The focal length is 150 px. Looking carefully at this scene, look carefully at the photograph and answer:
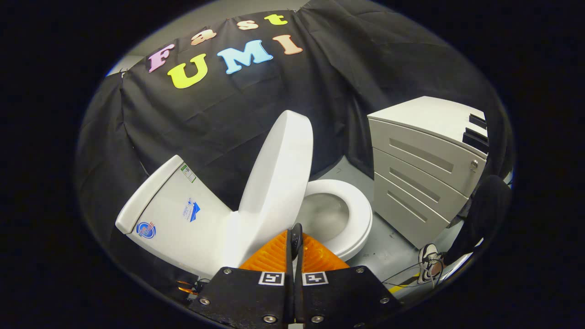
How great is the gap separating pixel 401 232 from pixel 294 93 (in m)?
1.311

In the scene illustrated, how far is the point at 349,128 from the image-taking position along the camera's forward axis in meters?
1.251

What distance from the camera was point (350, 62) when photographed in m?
0.756

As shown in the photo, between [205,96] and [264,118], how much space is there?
528mm

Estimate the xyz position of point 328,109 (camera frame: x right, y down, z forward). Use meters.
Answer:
(0.297, -0.601, 1.246)

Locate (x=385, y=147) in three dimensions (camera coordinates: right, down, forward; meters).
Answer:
(0.317, -0.076, 0.450)

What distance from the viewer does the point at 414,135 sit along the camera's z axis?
292 mm

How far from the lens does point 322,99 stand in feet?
3.871

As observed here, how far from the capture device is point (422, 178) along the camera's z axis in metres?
0.321

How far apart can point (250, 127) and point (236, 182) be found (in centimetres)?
53.2

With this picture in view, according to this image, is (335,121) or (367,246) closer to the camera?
(367,246)

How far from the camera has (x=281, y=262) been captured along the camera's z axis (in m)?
0.084

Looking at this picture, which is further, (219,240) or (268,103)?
(268,103)

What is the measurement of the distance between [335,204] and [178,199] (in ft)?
1.626

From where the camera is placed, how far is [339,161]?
153.6 centimetres

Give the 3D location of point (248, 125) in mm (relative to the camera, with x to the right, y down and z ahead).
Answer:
(-369, -357, 1047)

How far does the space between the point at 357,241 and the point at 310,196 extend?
0.268 metres

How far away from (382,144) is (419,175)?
7.47 inches

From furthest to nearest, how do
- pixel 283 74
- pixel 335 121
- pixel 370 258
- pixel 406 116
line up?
pixel 335 121 > pixel 283 74 > pixel 370 258 > pixel 406 116

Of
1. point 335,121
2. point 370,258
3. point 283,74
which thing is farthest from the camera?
point 335,121

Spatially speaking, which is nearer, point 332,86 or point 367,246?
point 367,246

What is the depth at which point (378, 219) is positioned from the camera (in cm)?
76.2

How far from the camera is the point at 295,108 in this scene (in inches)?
44.60
